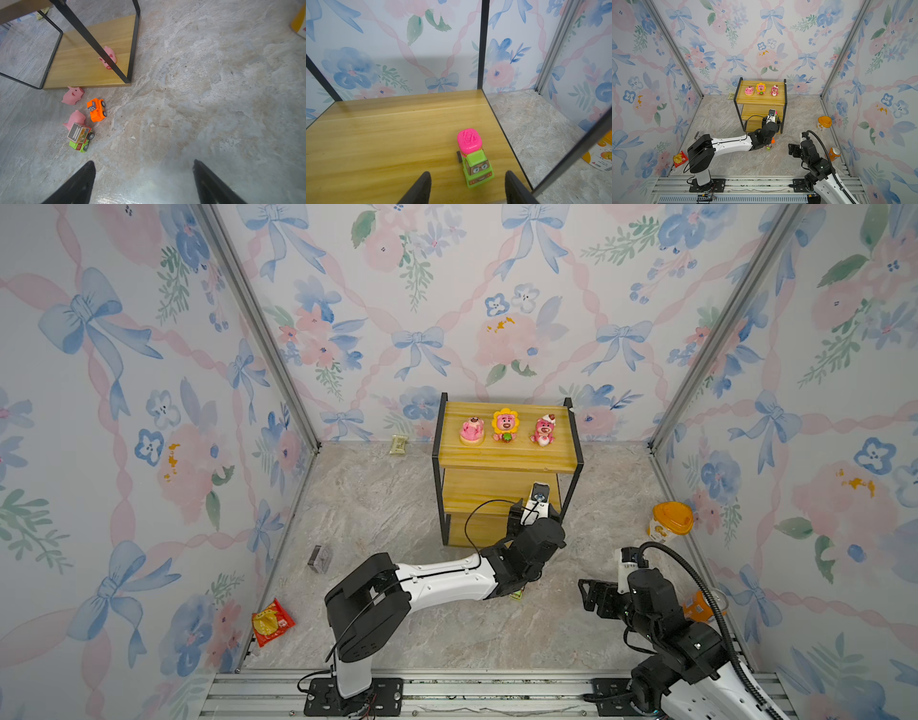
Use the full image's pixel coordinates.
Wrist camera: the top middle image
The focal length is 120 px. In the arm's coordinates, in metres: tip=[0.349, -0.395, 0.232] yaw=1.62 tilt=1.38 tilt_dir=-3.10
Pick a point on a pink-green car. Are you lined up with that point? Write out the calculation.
Pink-green car: at (474, 158)
Going straight down, the gripper lands at: (466, 198)
Offset right in the picture ≈ 0.008 m
Offset up in the picture ≈ 0.022 m
Picture right, in the arm's axes = (cos(yaw), sin(yaw)) = (cos(1.62), sin(1.62)) = (-0.049, 0.999)
Picture up, in the arm's axes = (-sin(yaw), cos(yaw)) = (-0.999, -0.049)
Move = offset right · picture right + offset up · picture up = 0.008 · (-0.049, 0.999) + 0.022 · (-0.999, -0.049) = (-0.022, 0.007) m
Target = tip + move = (0.349, -0.395) + (-0.022, 0.007) = (0.327, -0.388) m
Distance to move = √((-0.022)² + 0.007²) = 0.023 m
Lined up (within 0.02 m)? 0.023 ≥ 0.02, so no
